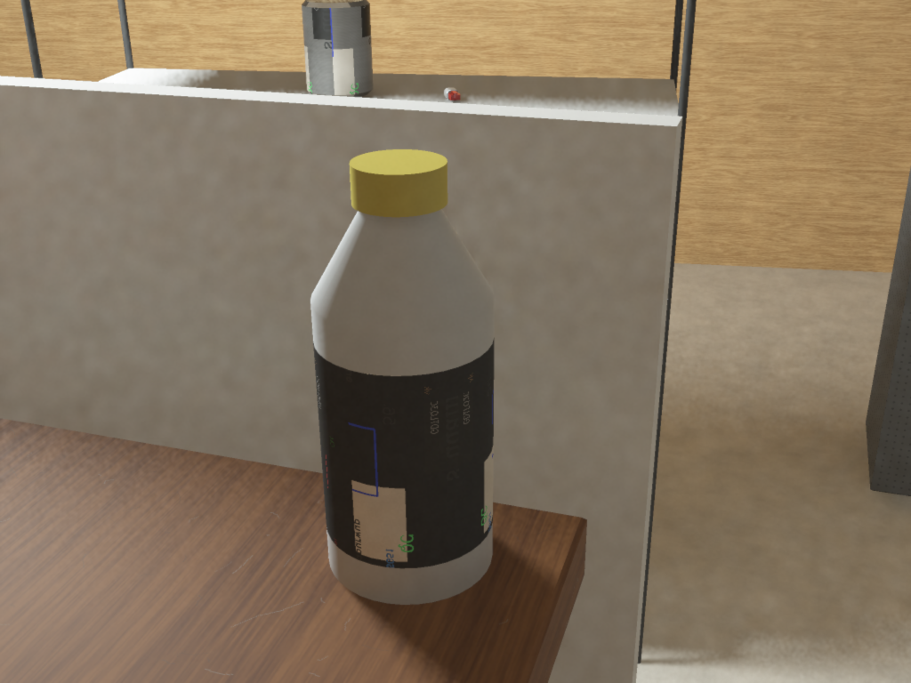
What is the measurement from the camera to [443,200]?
0.32 meters

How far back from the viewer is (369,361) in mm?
317

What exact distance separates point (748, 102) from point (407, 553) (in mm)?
2608

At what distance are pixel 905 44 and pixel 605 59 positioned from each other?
74.4 cm

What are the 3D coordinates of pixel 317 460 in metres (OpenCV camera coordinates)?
(-0.076, 0.066, 0.578)

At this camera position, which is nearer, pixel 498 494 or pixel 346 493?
pixel 346 493

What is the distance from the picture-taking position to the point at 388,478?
1.093 ft

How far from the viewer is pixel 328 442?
343 millimetres

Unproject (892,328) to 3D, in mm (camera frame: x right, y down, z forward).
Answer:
(770, -23, 1840)

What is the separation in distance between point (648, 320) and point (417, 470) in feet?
0.62

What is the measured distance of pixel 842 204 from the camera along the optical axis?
2807 mm

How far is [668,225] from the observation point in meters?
0.46

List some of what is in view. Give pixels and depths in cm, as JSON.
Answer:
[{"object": "bottle", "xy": [405, 389], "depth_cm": 32.0}]

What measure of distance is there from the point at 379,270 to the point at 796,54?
2615mm

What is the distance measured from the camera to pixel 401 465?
33.1cm

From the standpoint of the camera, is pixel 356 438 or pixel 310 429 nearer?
pixel 356 438

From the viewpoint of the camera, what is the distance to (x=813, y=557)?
1698 millimetres

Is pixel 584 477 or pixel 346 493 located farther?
pixel 584 477
